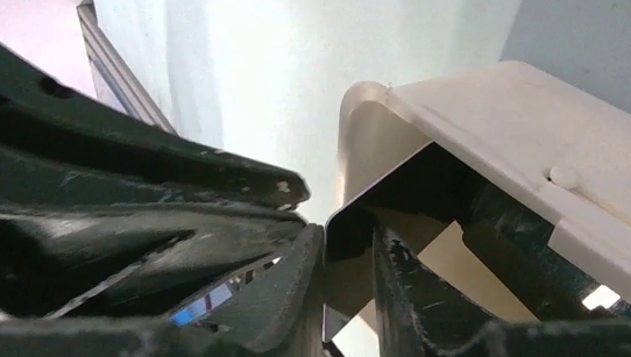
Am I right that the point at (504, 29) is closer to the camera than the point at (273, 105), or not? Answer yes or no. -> Yes.
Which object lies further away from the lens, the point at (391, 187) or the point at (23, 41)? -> point at (23, 41)
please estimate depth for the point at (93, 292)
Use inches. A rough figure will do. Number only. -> 6
